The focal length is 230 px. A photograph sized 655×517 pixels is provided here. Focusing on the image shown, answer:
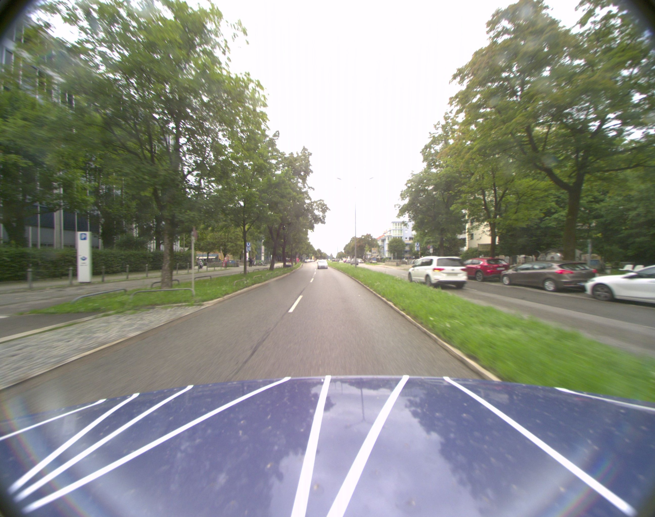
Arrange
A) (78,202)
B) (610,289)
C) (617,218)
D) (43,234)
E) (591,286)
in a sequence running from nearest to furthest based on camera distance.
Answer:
(610,289)
(591,286)
(78,202)
(43,234)
(617,218)

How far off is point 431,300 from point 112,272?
2385 centimetres

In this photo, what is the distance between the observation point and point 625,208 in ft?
69.4

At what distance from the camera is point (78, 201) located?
15.3 metres

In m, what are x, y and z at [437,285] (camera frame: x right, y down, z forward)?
(5.13, 1.15, 10.85)

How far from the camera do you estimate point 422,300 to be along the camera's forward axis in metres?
7.06

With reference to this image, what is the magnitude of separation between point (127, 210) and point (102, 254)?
13.7 ft

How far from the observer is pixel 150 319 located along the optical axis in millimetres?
6640

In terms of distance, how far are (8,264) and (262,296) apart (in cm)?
1493

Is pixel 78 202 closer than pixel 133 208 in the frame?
Yes

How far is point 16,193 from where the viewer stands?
45.8ft

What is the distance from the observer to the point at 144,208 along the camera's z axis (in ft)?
84.5

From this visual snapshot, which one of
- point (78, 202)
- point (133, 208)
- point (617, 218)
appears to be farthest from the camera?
point (617, 218)

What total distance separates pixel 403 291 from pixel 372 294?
50.3 inches

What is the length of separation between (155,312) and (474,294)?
12549 millimetres

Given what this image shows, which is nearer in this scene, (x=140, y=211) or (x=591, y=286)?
(x=591, y=286)

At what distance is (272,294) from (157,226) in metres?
25.3

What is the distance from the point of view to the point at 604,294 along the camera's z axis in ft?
27.9

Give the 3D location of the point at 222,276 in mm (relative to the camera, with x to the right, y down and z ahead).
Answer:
(-8854, 1289, 19104)

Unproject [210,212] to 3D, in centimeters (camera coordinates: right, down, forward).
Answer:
(-510, -211, 996)

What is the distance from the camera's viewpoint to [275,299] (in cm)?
971

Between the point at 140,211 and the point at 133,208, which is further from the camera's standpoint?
the point at 140,211

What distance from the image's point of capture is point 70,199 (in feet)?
52.7
